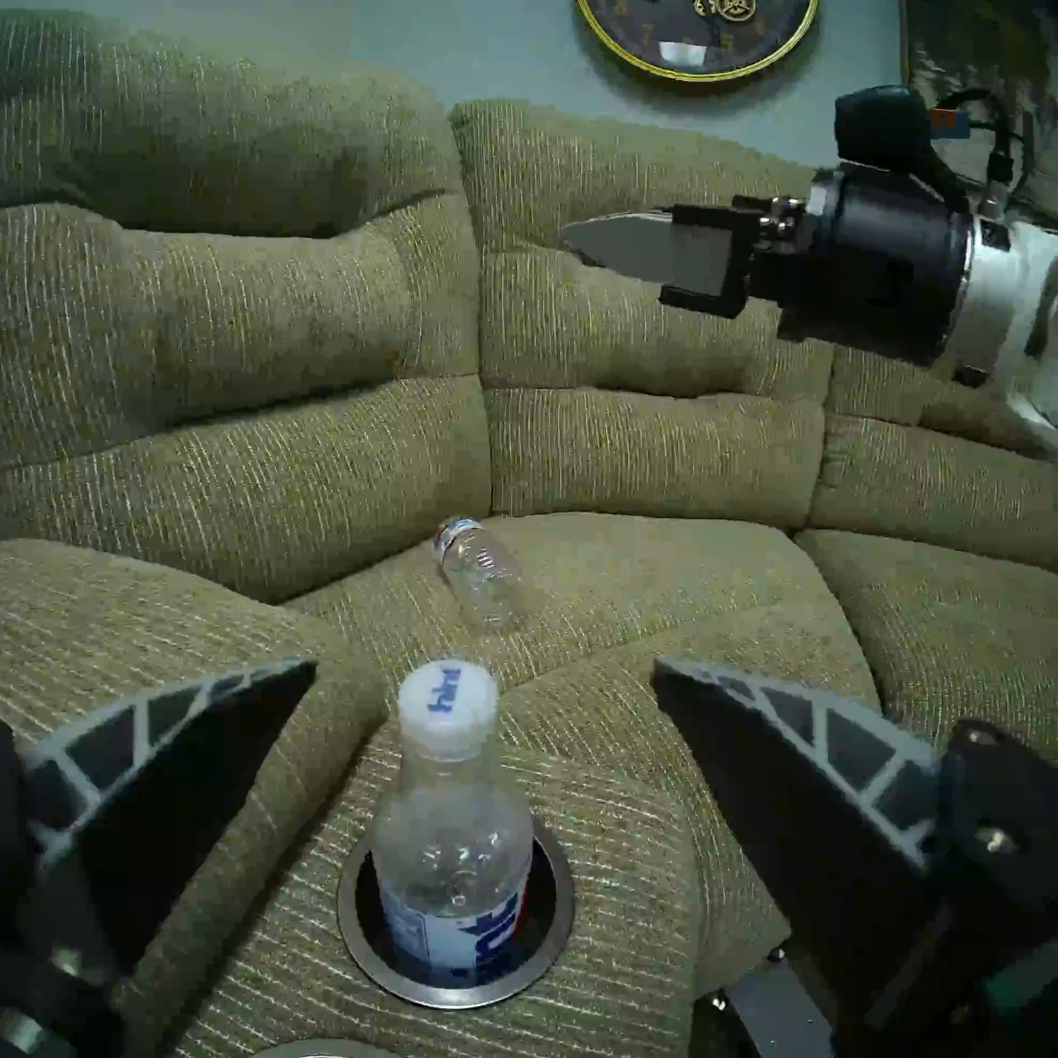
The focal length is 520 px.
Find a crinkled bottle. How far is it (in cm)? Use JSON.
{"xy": [481, 572], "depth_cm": 55.7}
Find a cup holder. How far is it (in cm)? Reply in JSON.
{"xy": [554, 952], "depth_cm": 19.8}
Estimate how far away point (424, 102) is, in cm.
66.3
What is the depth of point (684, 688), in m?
0.097
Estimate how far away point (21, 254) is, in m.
0.348
